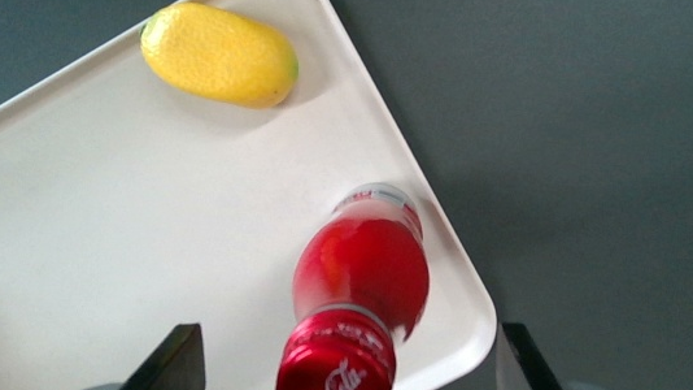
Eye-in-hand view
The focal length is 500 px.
Q1. Before I do anything, I need to know how wide the lemon is.
A1. ~1.8 inches

Q2. how far away is the lemon from the camera in this shot
A2. ~9.9 inches

Q3. Give me the longest visible dimension of the lemon.
A3. ~3.3 inches

Q4. Please compare the bottle and the tray and say which is nearer to the camera.
A4. the bottle

Q5. What is the Euclidean distance between the tray near (113, 225) and the lemon near (218, 55)?
A5. ~5.2 inches

